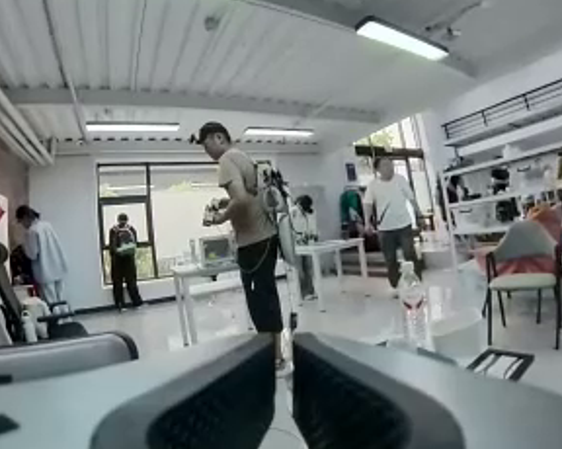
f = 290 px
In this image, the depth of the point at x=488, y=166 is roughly three hundred sixteen centimetres.
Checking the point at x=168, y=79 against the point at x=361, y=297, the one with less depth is the point at x=168, y=79.
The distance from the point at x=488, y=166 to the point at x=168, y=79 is four hundred four centimetres.
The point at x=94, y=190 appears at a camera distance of four hundred sixty-two centimetres.
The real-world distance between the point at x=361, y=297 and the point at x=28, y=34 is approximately four hundred seventy-two centimetres.
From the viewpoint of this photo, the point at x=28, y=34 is one hundred seventy-eight centimetres away.
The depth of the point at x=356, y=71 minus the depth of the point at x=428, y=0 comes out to one hundred twenty-nine centimetres.
